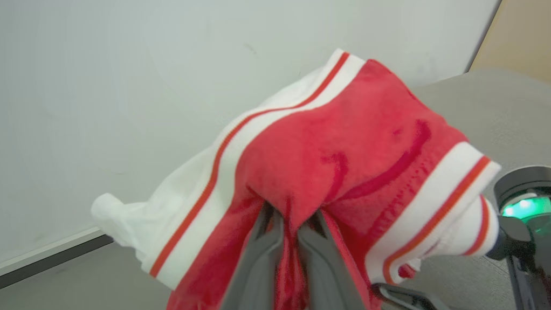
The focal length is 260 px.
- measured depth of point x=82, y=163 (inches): 19.6
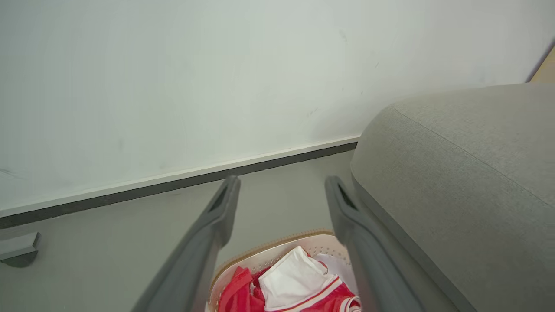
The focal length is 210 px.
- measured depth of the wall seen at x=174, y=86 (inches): 20.0
